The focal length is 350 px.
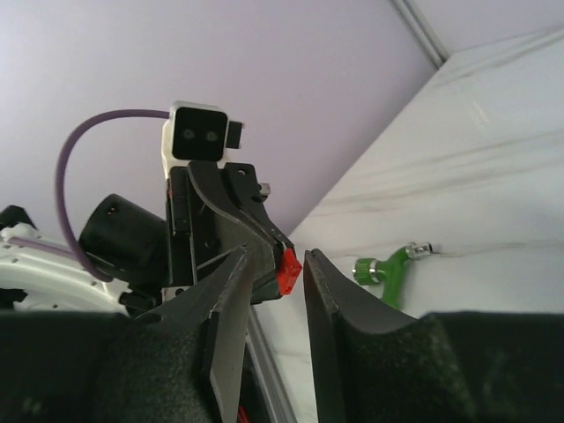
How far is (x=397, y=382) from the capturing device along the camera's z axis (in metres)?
0.043

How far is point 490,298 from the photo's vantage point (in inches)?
13.79

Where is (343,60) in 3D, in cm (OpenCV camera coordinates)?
(12.2, -31.9, 71.6)

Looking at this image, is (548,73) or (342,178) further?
(342,178)

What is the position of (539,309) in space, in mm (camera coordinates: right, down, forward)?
(231, 87, 310)

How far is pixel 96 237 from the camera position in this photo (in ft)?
0.905

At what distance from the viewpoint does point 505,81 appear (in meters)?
0.563

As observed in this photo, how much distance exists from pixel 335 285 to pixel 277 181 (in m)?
0.673

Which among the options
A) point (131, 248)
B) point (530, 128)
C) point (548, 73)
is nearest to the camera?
point (131, 248)

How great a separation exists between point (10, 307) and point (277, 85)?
1.851 feet

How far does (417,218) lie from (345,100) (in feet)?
1.152

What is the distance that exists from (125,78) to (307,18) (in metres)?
0.363

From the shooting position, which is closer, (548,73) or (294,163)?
(548,73)

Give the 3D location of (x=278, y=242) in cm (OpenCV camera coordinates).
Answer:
(-0.3, 1.4, 16.3)

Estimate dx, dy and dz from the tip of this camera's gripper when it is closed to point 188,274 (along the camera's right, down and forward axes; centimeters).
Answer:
(-5.7, 2.2, 7.7)

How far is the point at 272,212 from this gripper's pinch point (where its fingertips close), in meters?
0.638

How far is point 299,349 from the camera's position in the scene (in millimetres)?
516

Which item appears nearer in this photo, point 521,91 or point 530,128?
point 530,128

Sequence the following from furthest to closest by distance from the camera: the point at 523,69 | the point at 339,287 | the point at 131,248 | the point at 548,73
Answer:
the point at 523,69
the point at 548,73
the point at 131,248
the point at 339,287

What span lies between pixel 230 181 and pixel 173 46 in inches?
19.99

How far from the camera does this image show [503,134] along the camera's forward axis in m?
0.488

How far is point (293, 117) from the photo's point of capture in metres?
0.729

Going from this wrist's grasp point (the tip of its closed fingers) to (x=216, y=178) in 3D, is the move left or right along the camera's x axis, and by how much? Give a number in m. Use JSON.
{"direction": "left", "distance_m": 0.040}

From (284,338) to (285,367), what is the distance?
2.19 inches

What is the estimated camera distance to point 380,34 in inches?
28.32

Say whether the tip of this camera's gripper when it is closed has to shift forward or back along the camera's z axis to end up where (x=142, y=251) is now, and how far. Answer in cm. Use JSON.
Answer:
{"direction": "forward", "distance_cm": 13.5}

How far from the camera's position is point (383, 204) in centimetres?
59.5
